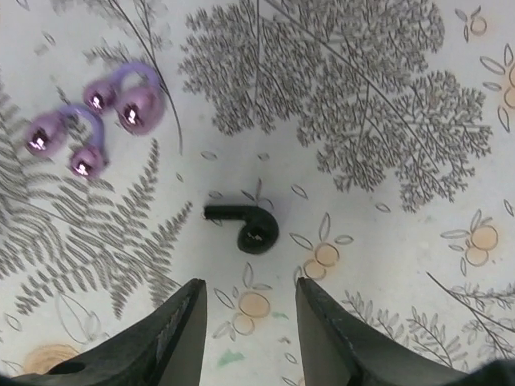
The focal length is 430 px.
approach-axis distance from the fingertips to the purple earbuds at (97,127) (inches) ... 2.3
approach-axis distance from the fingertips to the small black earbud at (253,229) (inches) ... 1.2
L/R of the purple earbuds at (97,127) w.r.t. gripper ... left
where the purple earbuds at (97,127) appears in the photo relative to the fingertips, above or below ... above
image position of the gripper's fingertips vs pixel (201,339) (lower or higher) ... higher
